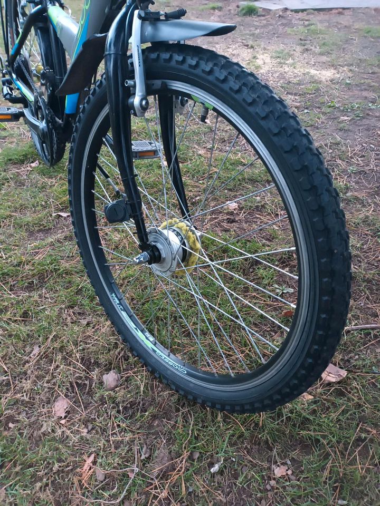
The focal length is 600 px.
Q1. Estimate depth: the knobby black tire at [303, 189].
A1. I'd say 823 millimetres.

